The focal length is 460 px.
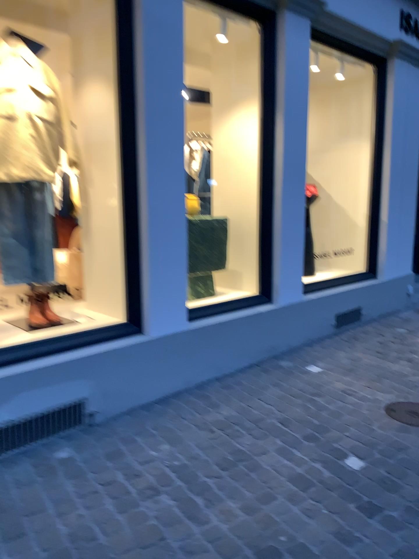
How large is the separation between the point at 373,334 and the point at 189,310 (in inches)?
74.5

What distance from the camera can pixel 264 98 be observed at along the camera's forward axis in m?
3.59

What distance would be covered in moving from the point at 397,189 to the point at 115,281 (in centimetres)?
322

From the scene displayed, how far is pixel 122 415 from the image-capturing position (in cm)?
269

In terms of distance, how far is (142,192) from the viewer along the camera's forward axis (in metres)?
2.73

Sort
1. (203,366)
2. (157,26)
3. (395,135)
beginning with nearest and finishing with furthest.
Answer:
(157,26) → (203,366) → (395,135)

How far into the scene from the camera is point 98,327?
2.86 m

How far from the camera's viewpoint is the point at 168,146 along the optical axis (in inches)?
108

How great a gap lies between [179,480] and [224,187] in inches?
102

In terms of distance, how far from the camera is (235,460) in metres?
2.25

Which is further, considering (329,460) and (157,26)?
(157,26)

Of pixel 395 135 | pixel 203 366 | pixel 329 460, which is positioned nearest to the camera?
pixel 329 460

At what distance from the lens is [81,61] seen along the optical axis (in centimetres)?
305

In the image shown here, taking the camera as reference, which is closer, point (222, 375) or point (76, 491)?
point (76, 491)

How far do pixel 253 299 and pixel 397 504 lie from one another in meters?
1.95

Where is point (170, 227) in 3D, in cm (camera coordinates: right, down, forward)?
(-23, -28, 281)

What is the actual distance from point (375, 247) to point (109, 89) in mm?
3164

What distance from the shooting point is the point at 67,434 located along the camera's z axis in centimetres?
246

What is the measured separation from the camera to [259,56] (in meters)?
3.58

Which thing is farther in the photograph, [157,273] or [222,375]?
[222,375]

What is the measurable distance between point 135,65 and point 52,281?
144cm

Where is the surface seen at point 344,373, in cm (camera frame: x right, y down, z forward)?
(97, 71, 331)

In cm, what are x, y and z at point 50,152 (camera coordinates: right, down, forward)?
(-96, -73, 280)
